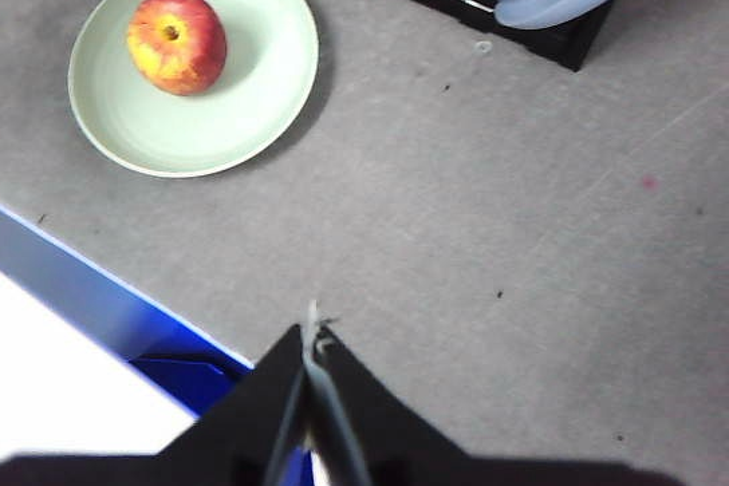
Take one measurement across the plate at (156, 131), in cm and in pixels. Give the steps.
Real size ≈ 19.8 cm
Edges: (70, 64), (316, 64)
Apparent size = 316 − 70 = 246 px
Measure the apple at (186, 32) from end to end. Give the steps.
Real size ≈ 6.9 cm
Edges: (144, 75), (211, 8)
Apparent size = √((211 − 144)² + (75 − 8)²) = 95 px
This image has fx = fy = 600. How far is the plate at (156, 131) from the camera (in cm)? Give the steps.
Depth = focal length × real size ÷ apparent size = 600 × 19.8 ÷ 246 = 48.3 cm
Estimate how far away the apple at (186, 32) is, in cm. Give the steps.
Depth = focal length × real size ÷ apparent size = 600 × 6.9 ÷ 95 = 43.6 cm
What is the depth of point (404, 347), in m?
0.413
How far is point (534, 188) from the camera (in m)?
0.437
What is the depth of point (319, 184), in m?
0.458
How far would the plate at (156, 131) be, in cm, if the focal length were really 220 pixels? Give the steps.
Depth = focal length × real size ÷ apparent size = 220 × 19.8 ÷ 246 = 17.7 cm
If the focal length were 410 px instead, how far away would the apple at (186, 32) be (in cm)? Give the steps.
Depth = focal length × real size ÷ apparent size = 410 × 6.9 ÷ 95 = 29.8 cm
